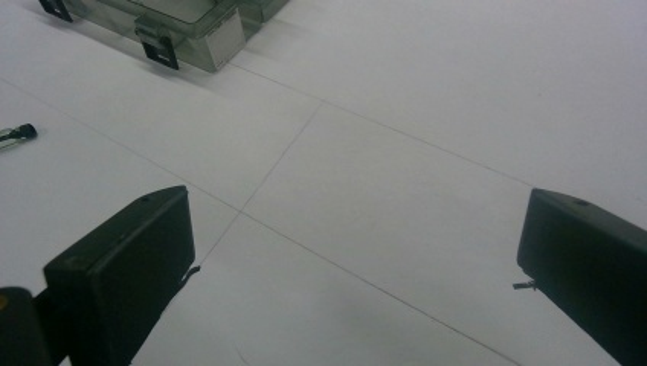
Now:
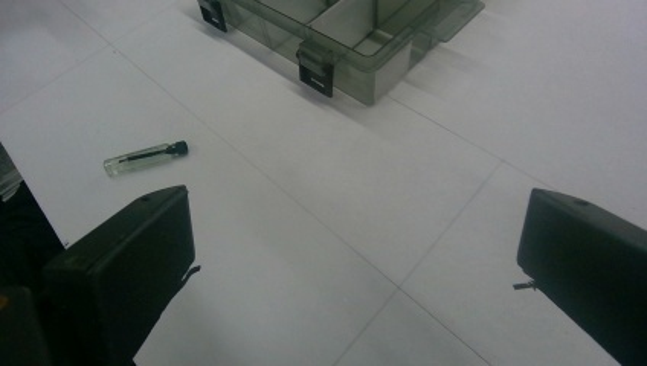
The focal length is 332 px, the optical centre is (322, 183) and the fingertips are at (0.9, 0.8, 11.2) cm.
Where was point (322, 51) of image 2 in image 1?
[156, 25]
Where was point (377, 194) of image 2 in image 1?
[221, 142]
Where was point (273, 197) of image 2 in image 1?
[126, 160]
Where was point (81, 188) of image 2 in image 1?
out of view
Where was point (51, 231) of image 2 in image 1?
out of view
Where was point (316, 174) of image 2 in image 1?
[166, 135]
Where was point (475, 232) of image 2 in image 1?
[302, 158]
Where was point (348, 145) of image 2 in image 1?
[195, 108]
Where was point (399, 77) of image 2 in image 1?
[237, 45]
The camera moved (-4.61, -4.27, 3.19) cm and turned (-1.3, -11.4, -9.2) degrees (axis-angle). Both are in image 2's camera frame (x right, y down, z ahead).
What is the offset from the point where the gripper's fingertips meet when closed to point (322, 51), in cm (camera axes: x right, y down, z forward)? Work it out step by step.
In image 1: (156, 25)
Lens distortion: small
Corrected for the turn = (156, 25) rotated by (1.3, 11.4, 9.2) degrees = (256, 9)
Disparity in x = 256 - 322 = -66 px
Pixels from centre = 256 - 322 = -66 px
Depth = (focal length * move right - pixels from centre * move ahead) / disparity = (332 * (-4.61) - (-66) * 3.19) / (-66) = (-1530.52 - (-210.54)) / (-66) = -1319.98 / (-66) = 20.0 cm
Right of the camera = (x - centre x) * depth / focal length = (322 - 322) * 20.0 / 332 = 0.0 cm
Down from the camera = (y - centre y) * depth / focal length = (51 - 183) * 20.0 / 332 = -8.0 cm
From the fingertips = (right, down, depth) - fingertips = (0.0, -8.0, 20.0) - (0.9, 0.8, 11.2) = (-0.9, -8.8, 8.8) cm
Is that point where the fingertips would close? no
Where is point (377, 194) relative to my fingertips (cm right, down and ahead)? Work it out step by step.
In image 1: (221, 142)
Lens distortion: small
Corrected for the turn = (221, 142) rotated by (1.3, 11.4, 9.2) degrees = (297, 126)
Disparity in x = 297 - 377 = -80 px
Pixels from centre = 297 - 322 = -25 px
Depth = (focal length * move right - pixels from centre * move ahead) / disparity = (332 * (-4.61) - (-25) * 3.19) / (-80) = (-1530.52 - (-79.75)) / (-80) = -1450.77 / (-80) = 18.1 cm
Right of the camera = (x - centre x) * depth / focal length = (377 - 322) * 18.1 / 332 = 3.0 cm
Down from the camera = (y - centre y) * depth / focal length = (194 - 183) * 18.1 / 332 = 0.6 cm
From the fingertips = (right, down, depth) - fingertips = (3.0, 0.6, 18.1) - (0.9, 0.8, 11.2) = (2.1, -0.2, 6.9) cm
Is that point where the fingertips would close? no
